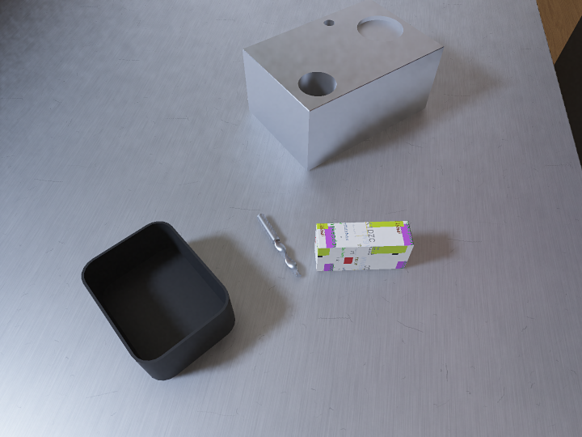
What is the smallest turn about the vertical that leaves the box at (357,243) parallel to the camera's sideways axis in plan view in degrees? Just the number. 2
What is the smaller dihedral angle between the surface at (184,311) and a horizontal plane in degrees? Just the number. 0
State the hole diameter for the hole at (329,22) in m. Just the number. 0.01
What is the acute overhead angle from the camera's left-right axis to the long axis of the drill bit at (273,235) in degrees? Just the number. 60
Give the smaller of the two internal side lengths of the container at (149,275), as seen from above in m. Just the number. 0.07
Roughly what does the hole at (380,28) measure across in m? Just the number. 0.05
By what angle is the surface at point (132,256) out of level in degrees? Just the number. 90
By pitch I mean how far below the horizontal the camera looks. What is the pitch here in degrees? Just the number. 55
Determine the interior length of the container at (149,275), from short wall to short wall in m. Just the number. 0.10
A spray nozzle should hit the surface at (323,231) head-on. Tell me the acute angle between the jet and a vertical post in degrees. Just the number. 0
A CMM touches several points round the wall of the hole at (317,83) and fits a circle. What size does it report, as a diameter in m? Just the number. 0.03
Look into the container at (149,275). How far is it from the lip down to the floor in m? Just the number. 0.04
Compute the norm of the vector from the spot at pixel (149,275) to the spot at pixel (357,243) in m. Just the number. 0.17
